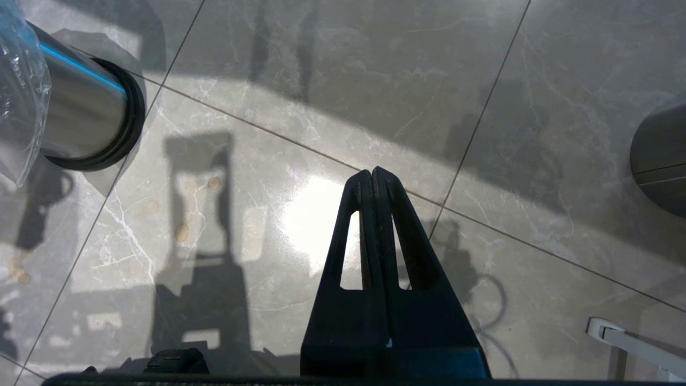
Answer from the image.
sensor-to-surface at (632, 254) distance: 60.3cm
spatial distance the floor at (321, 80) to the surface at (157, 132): 33.8cm
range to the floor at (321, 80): 66.1cm
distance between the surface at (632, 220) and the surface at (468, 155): 31.1cm
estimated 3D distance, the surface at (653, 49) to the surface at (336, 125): 60.5cm
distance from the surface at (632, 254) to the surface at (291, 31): 75.3cm
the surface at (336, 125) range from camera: 65.2cm
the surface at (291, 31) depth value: 67.1cm
